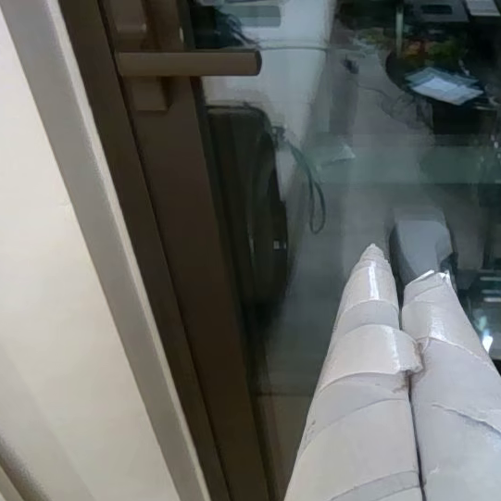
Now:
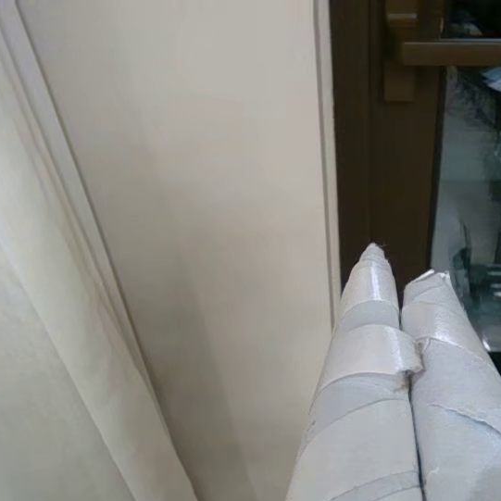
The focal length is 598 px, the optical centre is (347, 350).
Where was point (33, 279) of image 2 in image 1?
out of view
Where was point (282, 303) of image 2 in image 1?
[68, 303]
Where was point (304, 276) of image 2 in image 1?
[81, 276]
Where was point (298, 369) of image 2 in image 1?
[103, 370]
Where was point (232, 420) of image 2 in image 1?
[51, 423]
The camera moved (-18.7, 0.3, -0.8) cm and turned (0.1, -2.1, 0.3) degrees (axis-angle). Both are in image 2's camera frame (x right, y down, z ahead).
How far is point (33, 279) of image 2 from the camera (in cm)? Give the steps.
Match in image 1: out of view, so can't triangulate
Depth by eye: about 42.6 cm
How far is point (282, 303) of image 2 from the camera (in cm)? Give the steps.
Match in image 1: (68, 303)
Lens distortion: small
With the camera's turn undone = (68, 303) rotated by (-0.1, 2.1, -0.3) degrees = (94, 306)
Parallax in x = 94 - 282 = -188 px
Pixels from centre = 94 - 347 = -253 px
Depth = (focal length * move right - pixels from centre * move ahead) / parallax = (598 * (-18.7) - (-253) * (-0.8)) / (-188) = (-11182.6 - 202.4) / (-188) = -11385 / (-188) = 60.6 cm
